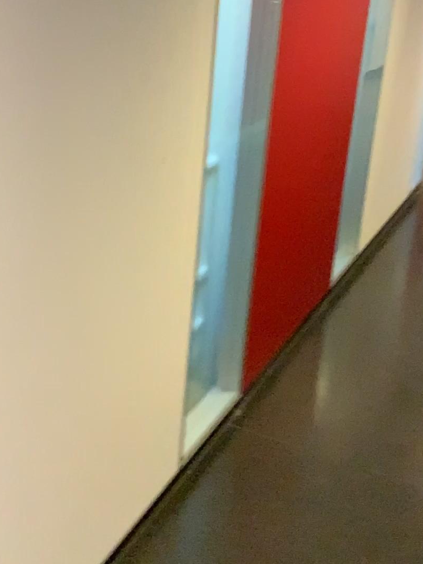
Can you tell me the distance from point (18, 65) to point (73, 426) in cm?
80

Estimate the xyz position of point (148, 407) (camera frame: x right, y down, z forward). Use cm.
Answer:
(-16, 32, 217)

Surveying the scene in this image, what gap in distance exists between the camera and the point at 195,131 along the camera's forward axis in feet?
6.37

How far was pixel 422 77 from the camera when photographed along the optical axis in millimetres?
4154

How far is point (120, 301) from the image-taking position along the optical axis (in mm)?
1865

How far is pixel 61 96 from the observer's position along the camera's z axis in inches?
57.2

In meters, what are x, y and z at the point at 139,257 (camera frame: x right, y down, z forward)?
(-0.16, -0.06, 1.91)

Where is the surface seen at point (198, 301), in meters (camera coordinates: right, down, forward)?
(-0.04, 0.06, 2.70)

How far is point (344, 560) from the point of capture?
7.47ft

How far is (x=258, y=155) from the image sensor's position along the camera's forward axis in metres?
2.59

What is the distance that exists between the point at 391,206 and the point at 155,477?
2785 millimetres

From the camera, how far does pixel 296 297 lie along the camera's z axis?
3269 millimetres

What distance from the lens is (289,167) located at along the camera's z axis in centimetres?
267

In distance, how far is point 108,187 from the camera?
168 centimetres

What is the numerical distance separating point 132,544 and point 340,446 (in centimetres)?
81
